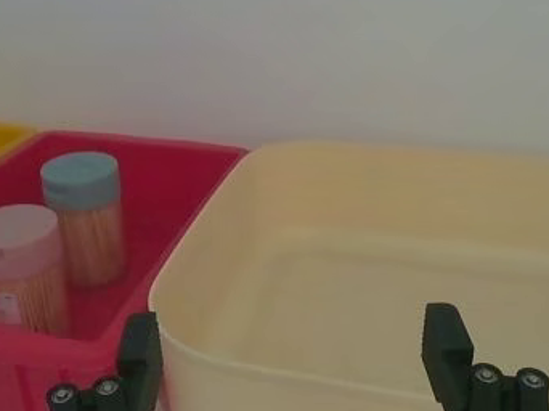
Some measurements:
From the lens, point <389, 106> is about 20.1in away.
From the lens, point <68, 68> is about 22.0in away.
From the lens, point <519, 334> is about 15.6in away.
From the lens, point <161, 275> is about 12.2in away.
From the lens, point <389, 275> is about 17.9in away.
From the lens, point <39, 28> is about 21.5in away.
